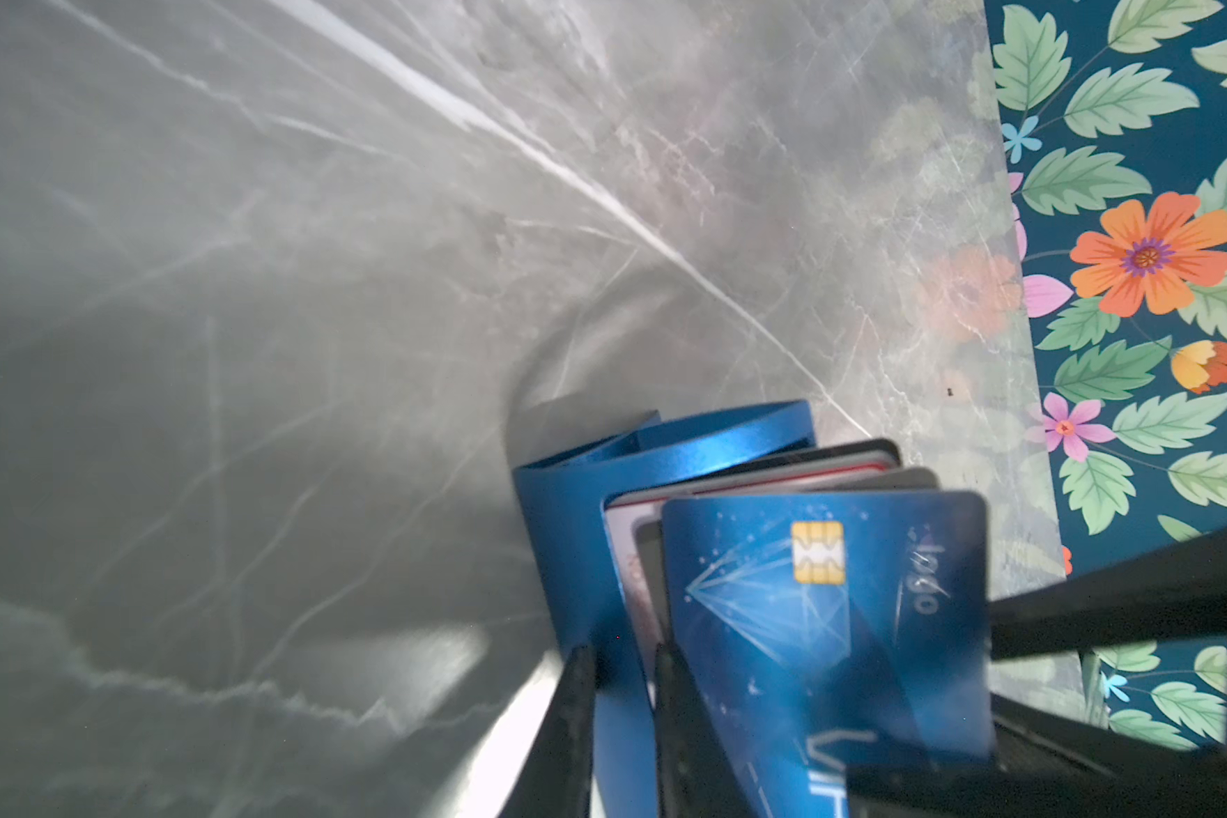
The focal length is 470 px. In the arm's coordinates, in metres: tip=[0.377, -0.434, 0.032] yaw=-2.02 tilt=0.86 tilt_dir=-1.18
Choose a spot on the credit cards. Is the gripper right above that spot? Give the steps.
Credit cards: at (819, 597)
Where the gripper would land: (627, 673)
Offset right in the image ≈ 0.013 m
Offset up in the image ≈ 0.019 m
Image right, in the arm's axes = (cos(yaw), sin(yaw)) = (cos(-2.02), sin(-2.02)) = (-0.434, -0.901)
Image up, in the arm's axes = (-sin(yaw), cos(yaw)) = (0.901, -0.434)
Move = offset right × image right + offset up × image up = 0.013 × (-0.434, -0.901) + 0.019 × (0.901, -0.434) = (0.011, -0.020) m
Target = tip + move = (0.377, -0.434) + (0.011, -0.020) = (0.388, -0.454) m
Length of the move = √(0.011² + (-0.020)²) = 0.023 m
Lined up (within 0.02 m)? 0.023 ≥ 0.02, so no
